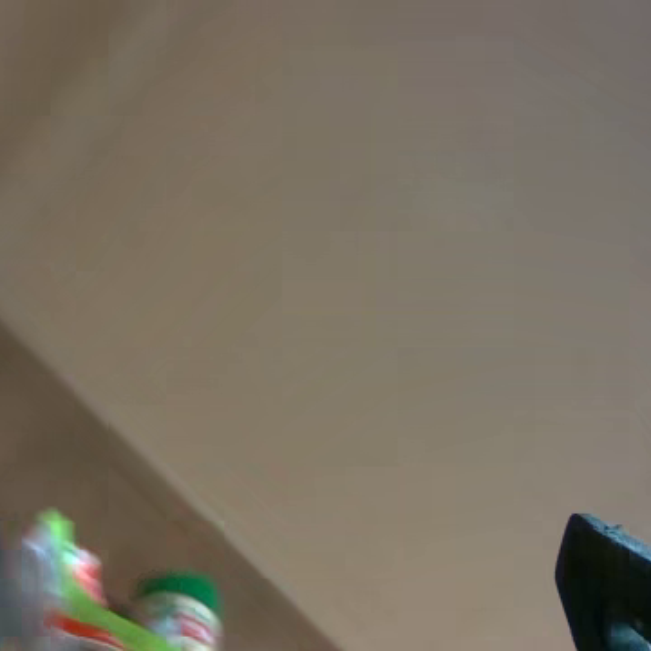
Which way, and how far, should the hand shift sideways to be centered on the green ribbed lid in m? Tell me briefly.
Looks like 0.071 m to the left.
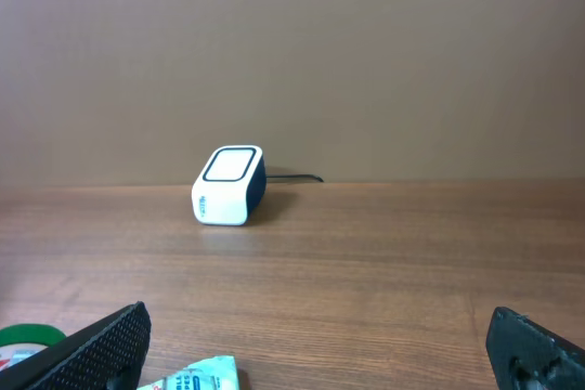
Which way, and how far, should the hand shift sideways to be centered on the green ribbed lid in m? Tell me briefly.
Looks like 0.223 m to the left.
